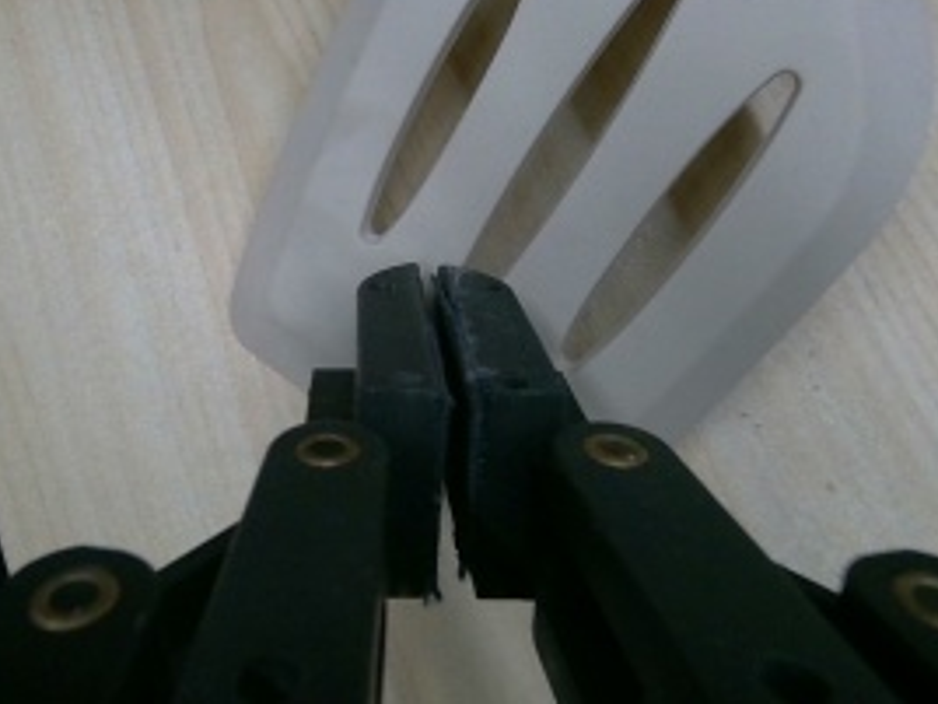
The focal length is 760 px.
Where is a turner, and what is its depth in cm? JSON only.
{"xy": [540, 75], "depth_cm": 11.1}
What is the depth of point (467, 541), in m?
0.078
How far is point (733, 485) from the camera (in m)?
0.108
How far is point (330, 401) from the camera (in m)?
0.084
